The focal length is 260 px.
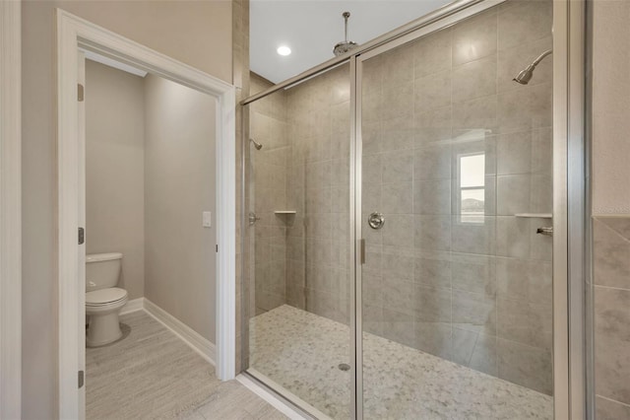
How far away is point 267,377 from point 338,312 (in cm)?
65

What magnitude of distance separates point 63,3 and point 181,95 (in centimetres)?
125

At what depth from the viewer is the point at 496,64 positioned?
1479 millimetres

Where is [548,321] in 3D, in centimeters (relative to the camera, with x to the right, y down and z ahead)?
(107, 51, 120)

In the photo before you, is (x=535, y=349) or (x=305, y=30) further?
(x=305, y=30)

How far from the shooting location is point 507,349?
1.58 metres

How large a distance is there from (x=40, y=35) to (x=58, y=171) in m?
0.57

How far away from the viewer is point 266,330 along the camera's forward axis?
209cm

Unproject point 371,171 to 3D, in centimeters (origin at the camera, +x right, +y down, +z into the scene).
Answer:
(34, -23, 157)

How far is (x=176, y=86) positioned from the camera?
2.47 meters

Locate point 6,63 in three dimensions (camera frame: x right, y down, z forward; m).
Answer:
(-1.18, -0.56, 1.00)

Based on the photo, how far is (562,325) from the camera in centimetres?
88

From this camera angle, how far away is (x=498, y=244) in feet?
5.11

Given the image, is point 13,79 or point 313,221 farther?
point 313,221

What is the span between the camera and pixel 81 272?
4.06 ft

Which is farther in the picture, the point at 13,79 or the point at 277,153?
the point at 277,153

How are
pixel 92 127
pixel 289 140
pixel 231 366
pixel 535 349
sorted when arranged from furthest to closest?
pixel 92 127, pixel 289 140, pixel 231 366, pixel 535 349

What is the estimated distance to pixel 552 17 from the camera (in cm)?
93

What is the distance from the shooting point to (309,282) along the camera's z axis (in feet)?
7.15

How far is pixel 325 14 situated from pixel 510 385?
2776 millimetres

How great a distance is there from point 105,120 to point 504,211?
3.71 meters

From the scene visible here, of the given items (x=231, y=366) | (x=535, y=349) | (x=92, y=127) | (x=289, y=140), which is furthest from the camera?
(x=92, y=127)

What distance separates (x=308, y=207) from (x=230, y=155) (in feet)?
2.28
